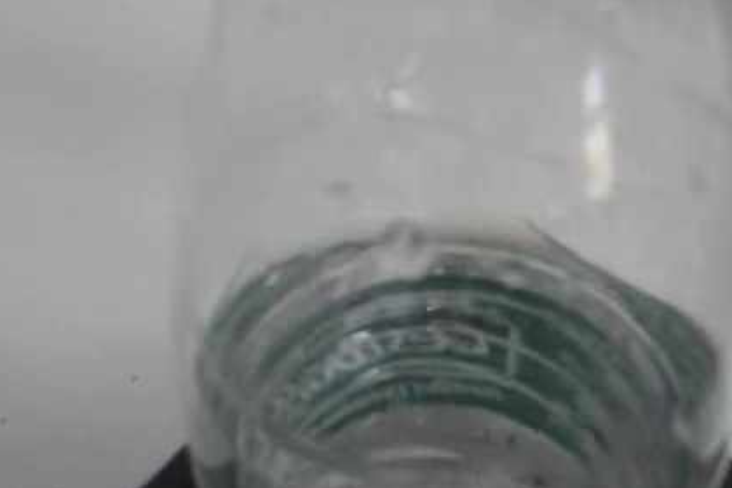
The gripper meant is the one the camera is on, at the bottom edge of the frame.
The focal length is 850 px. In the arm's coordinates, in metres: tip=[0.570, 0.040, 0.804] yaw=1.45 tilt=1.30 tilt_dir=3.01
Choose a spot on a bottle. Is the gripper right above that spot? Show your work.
Bottle: at (379, 213)
Where the gripper would land: below the image
Offset right in the image ≈ -0.017 m
Offset up in the image ≈ 0.160 m
Image right, in the arm's axes = (cos(yaw), sin(yaw)) = (cos(1.45), sin(1.45)) = (0.121, 0.993)
Image up, in the arm's axes = (-sin(yaw), cos(yaw)) = (-0.993, 0.121)
Move = offset right * image right + offset up * image up = -0.017 * (0.121, 0.993) + 0.160 * (-0.993, 0.121) = (-0.161, 0.002) m
New position = tip + move = (0.570, 0.040) + (-0.161, 0.002) = (0.409, 0.042) m
Distance to move = sqrt((-0.161)^2 + 0.002^2) = 0.161 m
Lined up (within 0.02 m)? 0.161 >= 0.02, so no
